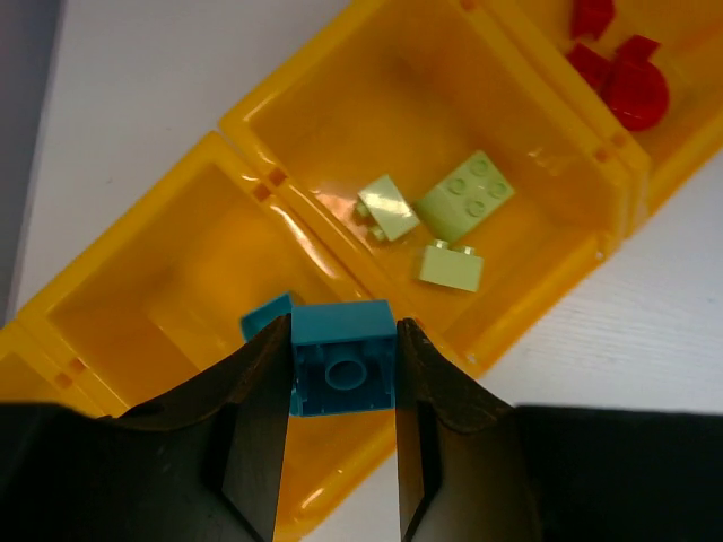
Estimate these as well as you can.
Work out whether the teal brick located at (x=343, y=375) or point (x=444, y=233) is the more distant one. The farther one is point (x=444, y=233).
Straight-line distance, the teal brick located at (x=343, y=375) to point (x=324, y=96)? ~153 mm
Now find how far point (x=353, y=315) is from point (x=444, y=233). Around 131 mm.
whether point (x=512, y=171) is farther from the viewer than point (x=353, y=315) yep
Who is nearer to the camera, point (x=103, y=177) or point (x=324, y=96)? That's point (x=324, y=96).
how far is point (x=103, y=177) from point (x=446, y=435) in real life That's roughly 283 mm.
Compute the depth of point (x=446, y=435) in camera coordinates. Approximately 49 mm.
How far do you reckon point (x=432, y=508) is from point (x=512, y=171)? About 227 mm.
